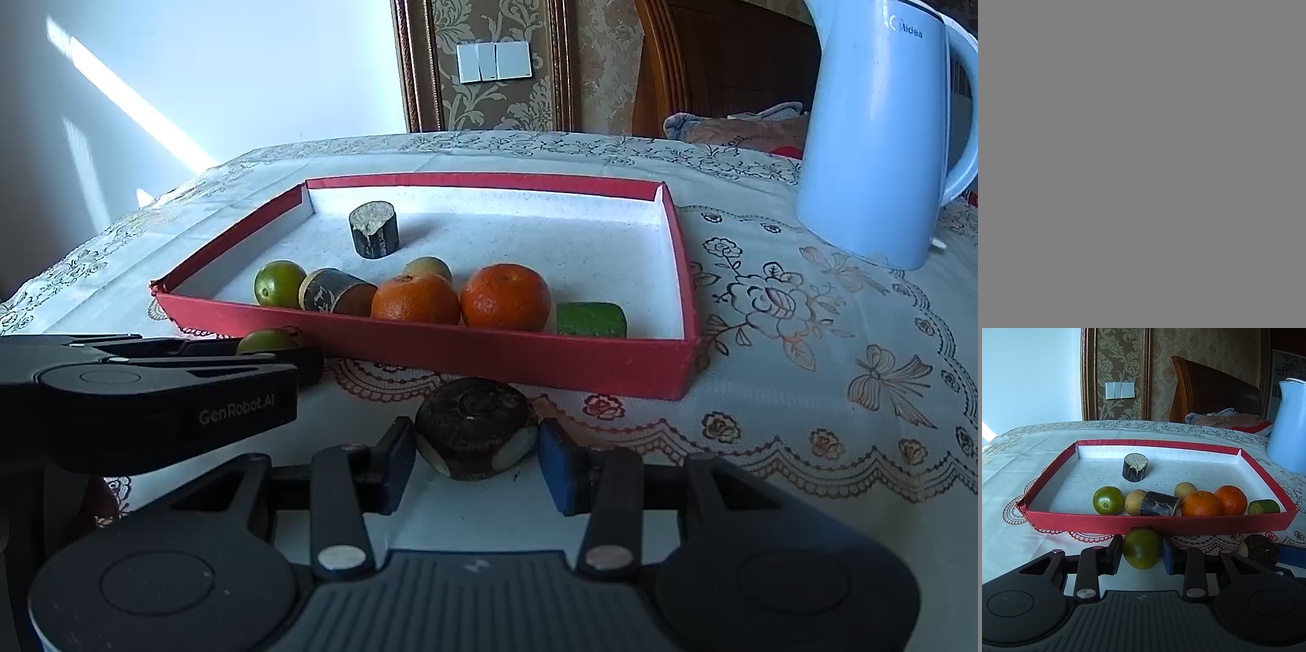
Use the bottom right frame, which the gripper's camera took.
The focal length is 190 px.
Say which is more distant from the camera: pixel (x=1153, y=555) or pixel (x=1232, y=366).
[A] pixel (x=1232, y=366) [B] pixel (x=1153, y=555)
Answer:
[A]
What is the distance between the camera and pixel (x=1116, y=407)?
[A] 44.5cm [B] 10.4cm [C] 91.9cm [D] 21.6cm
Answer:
[C]
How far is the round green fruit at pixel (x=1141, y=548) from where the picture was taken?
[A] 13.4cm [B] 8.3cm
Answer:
[A]
